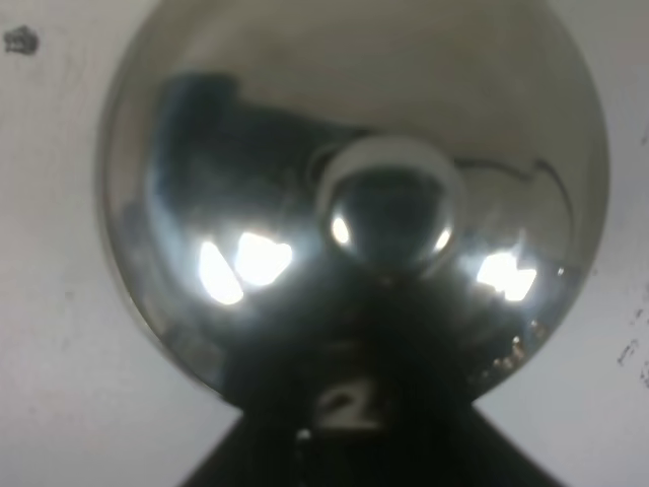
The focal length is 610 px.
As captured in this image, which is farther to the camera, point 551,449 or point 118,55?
point 551,449

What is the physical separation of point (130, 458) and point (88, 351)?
0.036m

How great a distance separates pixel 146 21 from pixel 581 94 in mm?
122

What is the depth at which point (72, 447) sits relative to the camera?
18.5 cm

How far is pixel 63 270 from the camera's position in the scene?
176 mm

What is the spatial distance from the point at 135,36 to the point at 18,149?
4.5cm

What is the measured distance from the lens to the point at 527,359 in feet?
0.602

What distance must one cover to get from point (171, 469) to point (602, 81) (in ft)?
0.564

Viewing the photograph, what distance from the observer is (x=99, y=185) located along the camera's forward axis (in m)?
0.170

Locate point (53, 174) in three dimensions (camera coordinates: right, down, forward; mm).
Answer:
(-75, -20, 171)

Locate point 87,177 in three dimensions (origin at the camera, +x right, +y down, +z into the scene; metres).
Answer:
(-0.065, -0.020, 0.171)

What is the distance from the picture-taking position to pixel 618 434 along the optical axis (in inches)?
7.71

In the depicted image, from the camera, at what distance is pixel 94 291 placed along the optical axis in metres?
0.177

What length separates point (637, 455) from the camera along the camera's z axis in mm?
198

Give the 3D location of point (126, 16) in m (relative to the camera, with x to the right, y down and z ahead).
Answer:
(-0.052, -0.061, 0.164)

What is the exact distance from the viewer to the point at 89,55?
16.6cm

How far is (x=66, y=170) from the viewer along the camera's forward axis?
17.1 centimetres

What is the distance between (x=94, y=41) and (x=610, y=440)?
7.66 inches

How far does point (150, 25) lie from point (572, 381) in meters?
0.162
